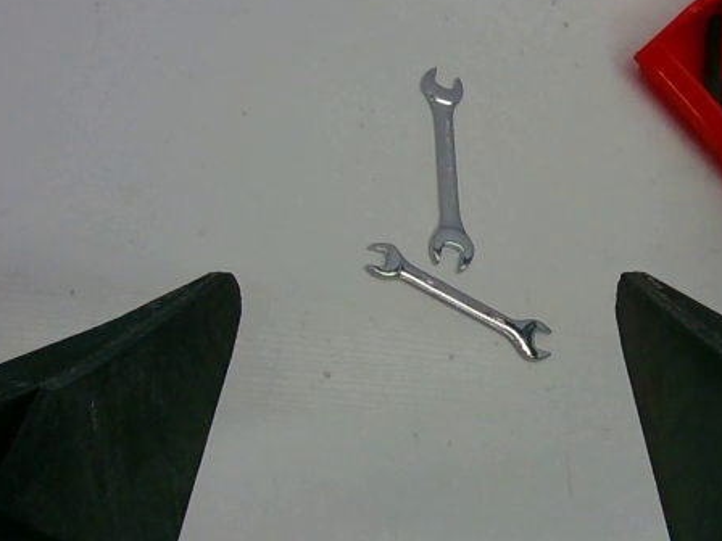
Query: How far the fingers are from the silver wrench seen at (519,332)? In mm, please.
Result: 309
